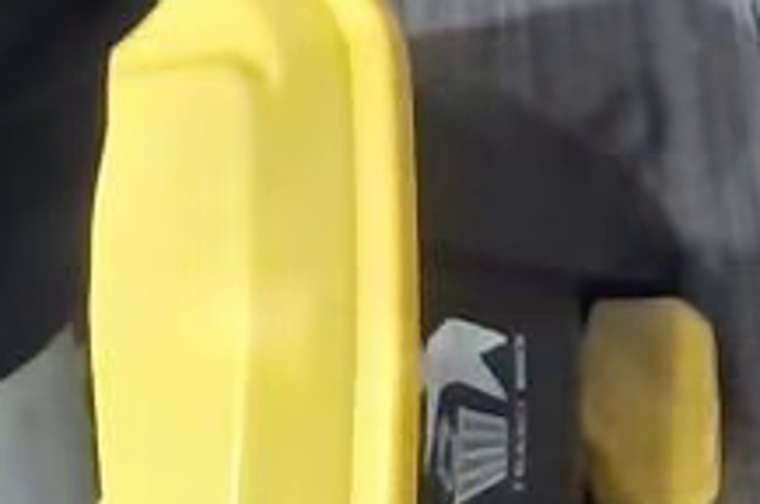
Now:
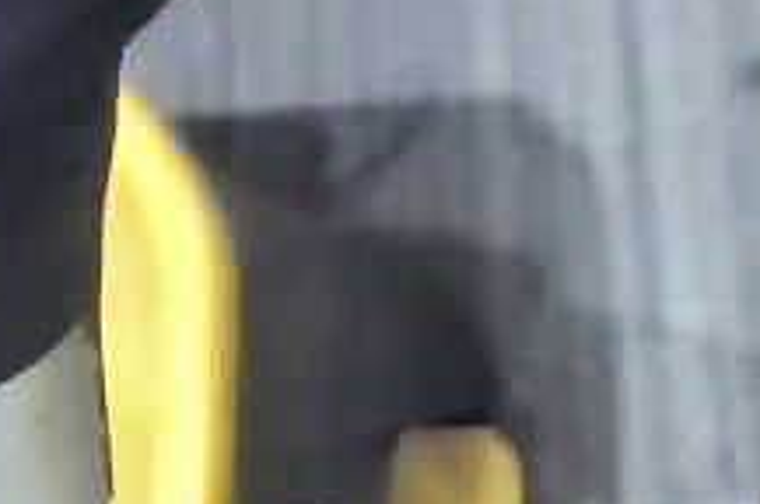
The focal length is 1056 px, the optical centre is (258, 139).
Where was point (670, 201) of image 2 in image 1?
out of view
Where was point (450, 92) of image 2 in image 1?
out of view
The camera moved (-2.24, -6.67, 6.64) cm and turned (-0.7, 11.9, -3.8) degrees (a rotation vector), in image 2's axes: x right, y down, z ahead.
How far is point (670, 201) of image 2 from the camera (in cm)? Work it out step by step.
Match in image 1: out of view, so can't triangulate
Depth by eye: about 61.3 cm
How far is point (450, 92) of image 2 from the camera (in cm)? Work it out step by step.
Match in image 1: out of view, so can't triangulate
Depth by eye: about 69.7 cm
